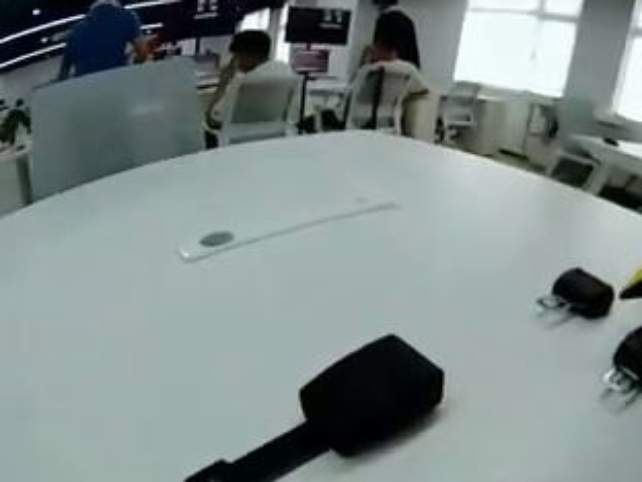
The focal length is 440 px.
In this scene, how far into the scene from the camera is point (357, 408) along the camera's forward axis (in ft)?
0.69

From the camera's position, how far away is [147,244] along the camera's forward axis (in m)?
0.51

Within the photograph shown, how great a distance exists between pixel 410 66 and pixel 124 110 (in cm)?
239.6

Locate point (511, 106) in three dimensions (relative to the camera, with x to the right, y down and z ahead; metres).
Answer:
(1.940, -1.581, 4.337)

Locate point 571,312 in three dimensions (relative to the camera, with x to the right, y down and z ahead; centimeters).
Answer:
(22.1, 5.7, 33.8)

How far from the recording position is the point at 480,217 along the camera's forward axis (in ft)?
1.84

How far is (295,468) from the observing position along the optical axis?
206 mm

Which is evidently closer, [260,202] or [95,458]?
[95,458]

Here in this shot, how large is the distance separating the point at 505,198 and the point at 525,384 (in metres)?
0.46

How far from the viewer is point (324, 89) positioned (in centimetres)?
375.8

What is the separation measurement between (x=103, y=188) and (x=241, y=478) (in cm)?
77.4

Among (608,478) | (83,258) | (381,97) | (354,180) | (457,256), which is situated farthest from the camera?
(381,97)

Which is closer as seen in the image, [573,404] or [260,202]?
[573,404]

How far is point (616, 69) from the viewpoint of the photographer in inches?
131.69

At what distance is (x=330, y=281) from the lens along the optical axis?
1.293ft

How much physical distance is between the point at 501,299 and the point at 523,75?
4.79 meters

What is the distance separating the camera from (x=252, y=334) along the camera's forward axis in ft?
1.06

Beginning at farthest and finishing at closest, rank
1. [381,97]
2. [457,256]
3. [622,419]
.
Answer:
[381,97] → [457,256] → [622,419]

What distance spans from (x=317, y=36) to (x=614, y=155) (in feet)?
9.18

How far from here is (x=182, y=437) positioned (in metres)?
0.23

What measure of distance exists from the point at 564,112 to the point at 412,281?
248.5 cm

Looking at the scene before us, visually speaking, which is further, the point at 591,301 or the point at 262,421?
the point at 591,301

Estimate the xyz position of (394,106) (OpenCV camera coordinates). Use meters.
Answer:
(0.468, -0.992, 3.053)
